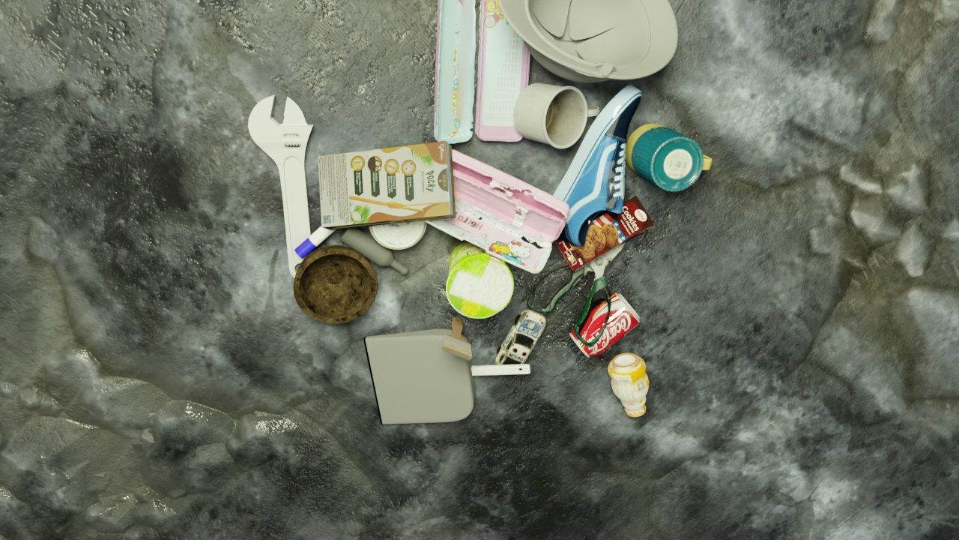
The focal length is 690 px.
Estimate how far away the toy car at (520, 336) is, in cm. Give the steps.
Edge pixels: (532, 310), (502, 364)
Real size ≈ 10.0 cm
Size in pixels = √((532 - 502)² + (364 - 310)²) = 62 px
Depth = focal length × real size / size in pixels = 690 × 10.0 / 62 = 111.3 cm
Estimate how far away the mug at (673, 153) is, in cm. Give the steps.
Edge pixels: (629, 136), (699, 177)
Real size ≈ 11.8 cm
Size in pixels = √((699 - 629)² + (177 - 136)²) = 81 px
Depth = focal length × real size / size in pixels = 690 × 11.8 / 81 = 100.5 cm
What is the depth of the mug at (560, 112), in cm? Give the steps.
Edge pixels: (513, 114), (597, 114)
Real size ≈ 11.9 cm
Size in pixels = 597 - 513 = 84 px
Depth = focal length × real size / size in pixels = 690 × 11.9 / 84 = 97.8 cm
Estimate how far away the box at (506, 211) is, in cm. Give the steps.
Edge pixels: (452, 169), (565, 224)
Real size ≈ 17.8 cm
Size in pixels = √((565 - 452)² + (224 - 169)²) = 126 px
Depth = focal length × real size / size in pixels = 690 × 17.8 / 126 = 97.5 cm
